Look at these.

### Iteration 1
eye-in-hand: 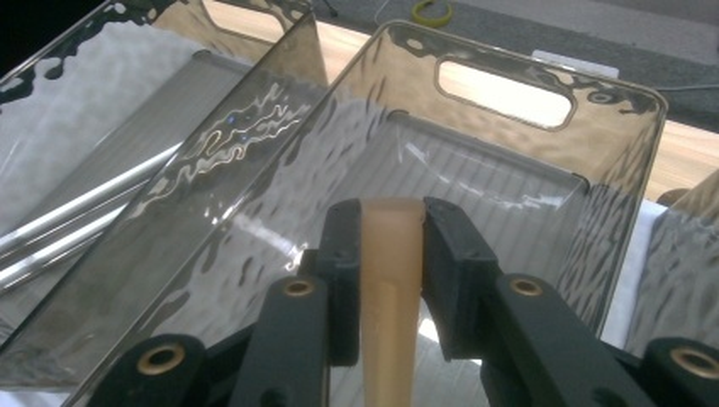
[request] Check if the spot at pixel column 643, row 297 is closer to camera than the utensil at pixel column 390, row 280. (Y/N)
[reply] N
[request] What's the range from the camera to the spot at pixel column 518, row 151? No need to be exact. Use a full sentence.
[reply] The depth of the spot at pixel column 518, row 151 is 25 cm.
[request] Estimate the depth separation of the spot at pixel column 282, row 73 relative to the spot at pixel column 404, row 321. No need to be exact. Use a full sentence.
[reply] The camera's distance to the spot at pixel column 282, row 73 is greater than its distance to the spot at pixel column 404, row 321 by 14 cm.
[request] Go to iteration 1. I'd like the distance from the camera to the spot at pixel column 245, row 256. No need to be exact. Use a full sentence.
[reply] The photo places the spot at pixel column 245, row 256 at a depth of 19 cm.

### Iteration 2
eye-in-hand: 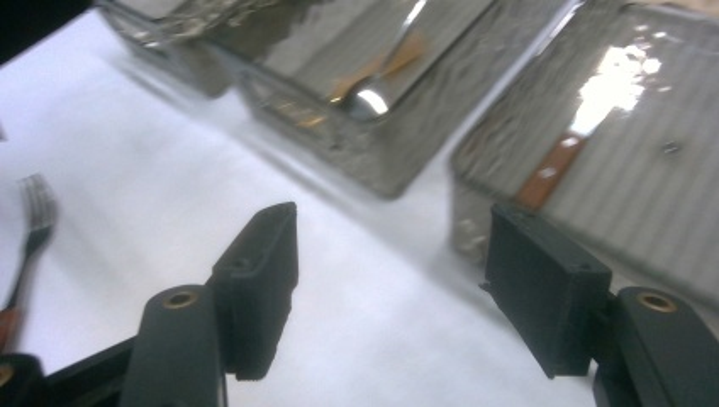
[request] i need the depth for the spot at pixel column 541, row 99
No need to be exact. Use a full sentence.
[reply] The scene depth at the spot at pixel column 541, row 99 is 22 cm.
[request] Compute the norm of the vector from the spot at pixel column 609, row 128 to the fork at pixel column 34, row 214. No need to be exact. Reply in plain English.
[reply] Straight-line distance, the spot at pixel column 609, row 128 to the fork at pixel column 34, row 214: 43 cm.
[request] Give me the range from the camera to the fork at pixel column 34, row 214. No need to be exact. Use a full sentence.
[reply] The distance from the camera to the fork at pixel column 34, row 214 is 29 cm.

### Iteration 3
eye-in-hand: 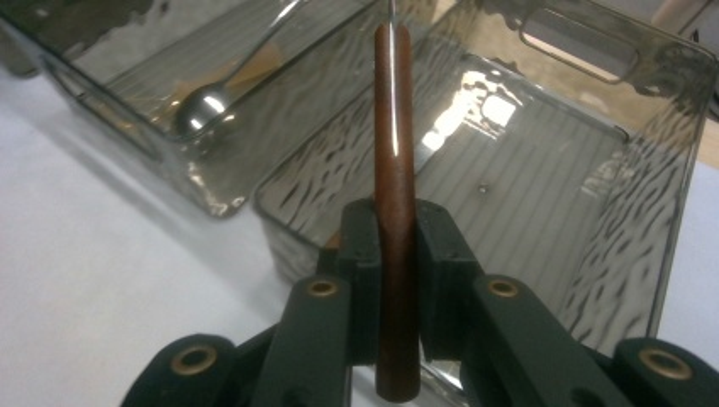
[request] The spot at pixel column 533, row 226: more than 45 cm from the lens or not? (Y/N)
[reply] N
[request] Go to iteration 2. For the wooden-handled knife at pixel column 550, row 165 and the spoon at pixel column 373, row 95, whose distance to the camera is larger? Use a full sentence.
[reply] Depth comparison of the wooden-handled knife at pixel column 550, row 165 and the spoon at pixel column 373, row 95: the farther is the spoon.
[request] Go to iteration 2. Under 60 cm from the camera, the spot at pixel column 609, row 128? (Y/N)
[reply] Y
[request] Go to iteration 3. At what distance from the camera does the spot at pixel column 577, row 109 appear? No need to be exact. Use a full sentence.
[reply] The photo places the spot at pixel column 577, row 109 at a depth of 30 cm.
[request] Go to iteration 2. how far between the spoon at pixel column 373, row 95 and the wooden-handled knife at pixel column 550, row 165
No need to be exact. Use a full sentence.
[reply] A straight line from the spoon at pixel column 373, row 95 to the wooden-handled knife at pixel column 550, row 165 would be 13 cm long.
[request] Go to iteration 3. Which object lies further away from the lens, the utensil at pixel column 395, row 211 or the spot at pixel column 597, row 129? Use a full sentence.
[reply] Comparing the utensil at pixel column 395, row 211 with the spot at pixel column 597, row 129, the object at greater depth is the spot at pixel column 597, row 129.
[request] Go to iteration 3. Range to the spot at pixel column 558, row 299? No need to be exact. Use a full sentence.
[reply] The spot at pixel column 558, row 299 lies at roughly 22 cm from the camera.
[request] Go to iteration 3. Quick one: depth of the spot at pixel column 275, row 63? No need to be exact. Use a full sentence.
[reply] The distance between the lens and the spot at pixel column 275, row 63 is 28 cm.
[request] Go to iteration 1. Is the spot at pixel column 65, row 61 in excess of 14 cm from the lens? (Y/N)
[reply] Y
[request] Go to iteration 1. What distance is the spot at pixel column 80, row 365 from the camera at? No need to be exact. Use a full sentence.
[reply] Seen from the camera, the spot at pixel column 80, row 365 lies at a depth of 18 cm.
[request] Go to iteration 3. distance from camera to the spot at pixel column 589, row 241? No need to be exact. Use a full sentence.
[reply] The estimated depth of the spot at pixel column 589, row 241 from the camera is 24 cm.
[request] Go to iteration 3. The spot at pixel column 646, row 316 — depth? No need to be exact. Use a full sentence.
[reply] The distance from the camera to the spot at pixel column 646, row 316 is 14 cm.
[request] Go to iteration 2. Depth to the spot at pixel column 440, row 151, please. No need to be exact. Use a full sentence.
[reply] Relative to the camera, the spot at pixel column 440, row 151 sits at a depth of 25 cm.
